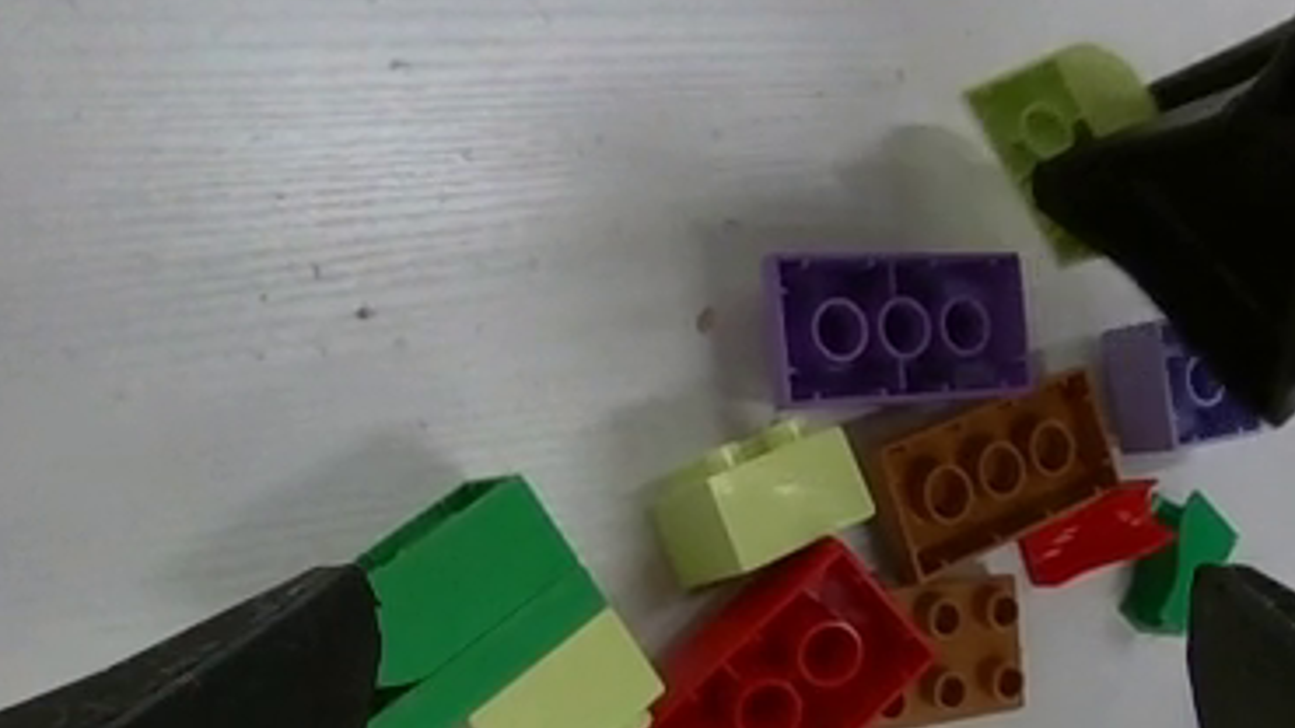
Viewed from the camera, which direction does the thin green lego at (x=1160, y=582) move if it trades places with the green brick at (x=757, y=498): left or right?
left

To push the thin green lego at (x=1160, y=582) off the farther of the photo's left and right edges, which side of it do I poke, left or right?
right

